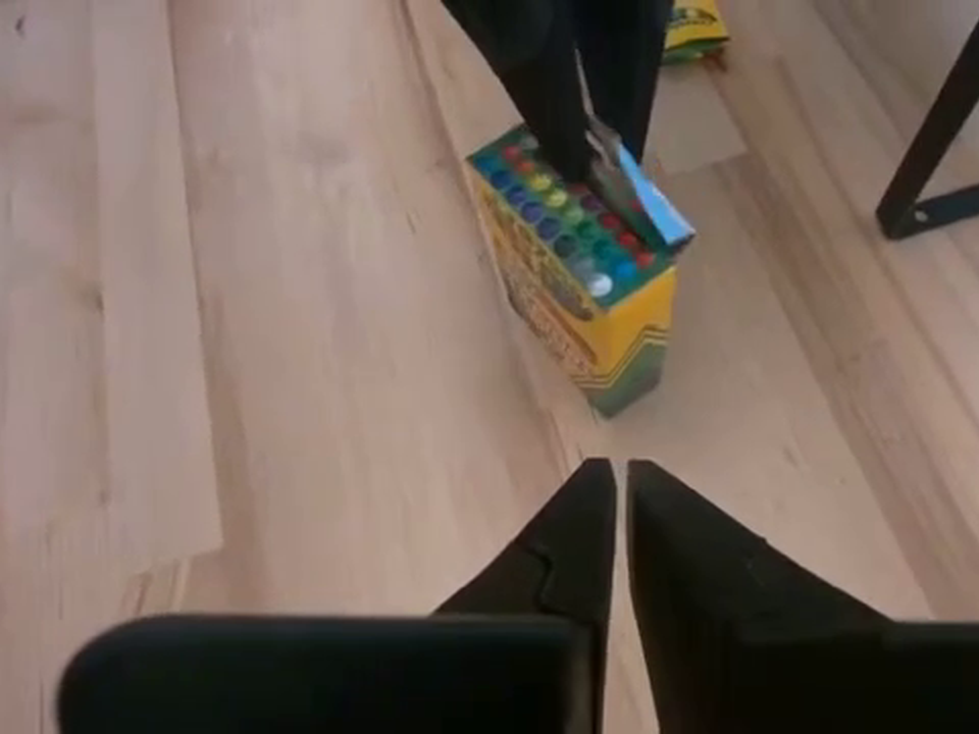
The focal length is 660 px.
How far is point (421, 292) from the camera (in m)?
0.303
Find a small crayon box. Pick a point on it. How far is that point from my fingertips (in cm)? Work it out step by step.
Where the fingertips would meet: at (629, 484), depth ≈ 10.9 cm
Small crayon box: at (586, 276), depth ≈ 18.6 cm
Ahead = object depth - fingertip depth = 18.6 - 10.9 = 7.7 cm
Right of the fingertips ≈ -0.5 cm
Down from the fingertips ≈ -4.5 cm
Straight-line distance = √(ahead² + right² + down²) = √(7.7² + (-0.5)² + (-4.5)²) = 8.9 cm
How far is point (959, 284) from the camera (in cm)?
28.2
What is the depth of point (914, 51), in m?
0.333
